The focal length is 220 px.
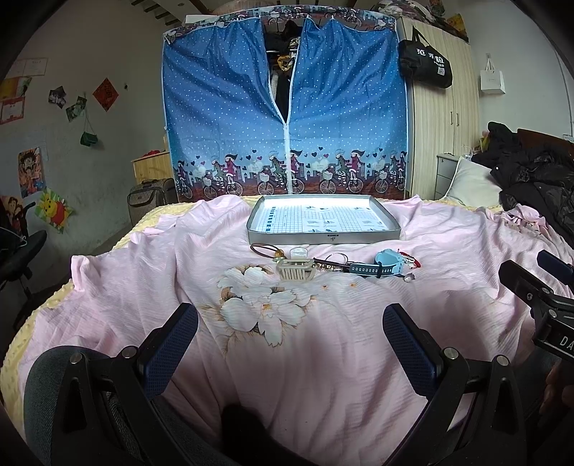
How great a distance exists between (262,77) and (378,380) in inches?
54.63

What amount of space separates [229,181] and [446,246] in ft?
3.88

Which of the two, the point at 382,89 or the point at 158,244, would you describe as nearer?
the point at 158,244

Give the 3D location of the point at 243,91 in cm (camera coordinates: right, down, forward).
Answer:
(-26.0, -86.5, 103.0)

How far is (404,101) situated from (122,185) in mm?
2791

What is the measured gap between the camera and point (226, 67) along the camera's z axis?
947mm

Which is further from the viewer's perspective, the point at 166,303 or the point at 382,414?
the point at 166,303

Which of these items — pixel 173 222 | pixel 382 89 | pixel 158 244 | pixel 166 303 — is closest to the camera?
pixel 166 303

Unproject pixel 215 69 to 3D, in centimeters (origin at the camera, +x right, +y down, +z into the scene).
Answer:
(-43.6, -102.8, 95.8)

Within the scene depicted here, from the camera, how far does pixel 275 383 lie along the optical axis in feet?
0.61

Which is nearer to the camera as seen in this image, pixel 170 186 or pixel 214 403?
pixel 214 403

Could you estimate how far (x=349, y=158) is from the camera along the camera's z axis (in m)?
1.18

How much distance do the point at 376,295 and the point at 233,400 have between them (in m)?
0.22

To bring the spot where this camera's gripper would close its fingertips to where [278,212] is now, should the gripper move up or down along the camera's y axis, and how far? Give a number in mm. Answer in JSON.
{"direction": "up", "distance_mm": 117}

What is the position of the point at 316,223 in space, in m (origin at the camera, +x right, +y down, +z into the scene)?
(0.074, -0.048, 0.563)

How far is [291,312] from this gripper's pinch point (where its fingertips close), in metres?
0.13

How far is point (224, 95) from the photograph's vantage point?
1.04 metres

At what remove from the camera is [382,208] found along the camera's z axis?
0.57 m

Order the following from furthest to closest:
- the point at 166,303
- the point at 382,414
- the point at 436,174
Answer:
1. the point at 436,174
2. the point at 166,303
3. the point at 382,414

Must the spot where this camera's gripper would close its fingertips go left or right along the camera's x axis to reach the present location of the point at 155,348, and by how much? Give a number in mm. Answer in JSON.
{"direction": "left", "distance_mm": 52}

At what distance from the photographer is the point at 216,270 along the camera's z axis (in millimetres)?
355

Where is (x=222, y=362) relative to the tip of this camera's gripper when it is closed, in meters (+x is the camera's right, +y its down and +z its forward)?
(-0.065, 0.084, 0.057)

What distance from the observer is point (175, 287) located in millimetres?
287

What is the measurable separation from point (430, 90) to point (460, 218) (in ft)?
3.70

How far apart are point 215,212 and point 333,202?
358 mm

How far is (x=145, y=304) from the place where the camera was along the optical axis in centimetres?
24.2

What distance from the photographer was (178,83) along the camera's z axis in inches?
39.08
